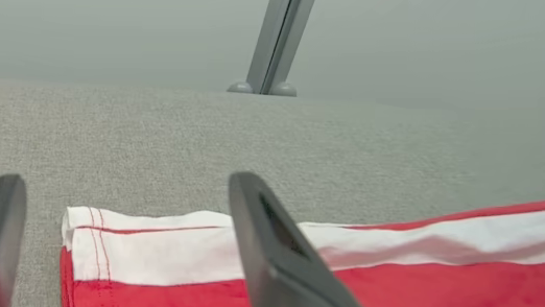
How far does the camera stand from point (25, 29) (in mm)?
621

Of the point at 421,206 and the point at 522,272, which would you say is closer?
the point at 522,272

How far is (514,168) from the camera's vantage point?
0.443 m

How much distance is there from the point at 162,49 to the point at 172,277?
0.527 meters

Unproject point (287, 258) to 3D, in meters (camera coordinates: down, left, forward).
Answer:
(0.016, -0.002, 0.083)

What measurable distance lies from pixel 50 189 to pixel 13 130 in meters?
0.071

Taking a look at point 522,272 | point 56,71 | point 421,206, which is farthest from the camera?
point 56,71

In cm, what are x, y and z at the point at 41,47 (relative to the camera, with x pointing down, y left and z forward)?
(-14.6, 30.8, 64.3)

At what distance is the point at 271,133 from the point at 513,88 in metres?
0.664

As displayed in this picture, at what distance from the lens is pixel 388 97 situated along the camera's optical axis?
88.4 cm

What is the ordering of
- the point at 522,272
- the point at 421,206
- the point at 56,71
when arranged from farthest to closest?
the point at 56,71, the point at 421,206, the point at 522,272

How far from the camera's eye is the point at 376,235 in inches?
10.86

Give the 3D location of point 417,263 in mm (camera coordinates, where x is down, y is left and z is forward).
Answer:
(53, -68, 273)

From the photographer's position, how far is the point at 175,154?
33.3 cm

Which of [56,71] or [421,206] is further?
[56,71]

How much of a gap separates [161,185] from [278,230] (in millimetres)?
218

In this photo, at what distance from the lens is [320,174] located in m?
0.357

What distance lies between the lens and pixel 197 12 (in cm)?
68.9

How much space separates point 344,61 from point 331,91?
0.053m

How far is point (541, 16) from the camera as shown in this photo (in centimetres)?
86.2

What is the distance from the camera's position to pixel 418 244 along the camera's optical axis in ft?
0.897
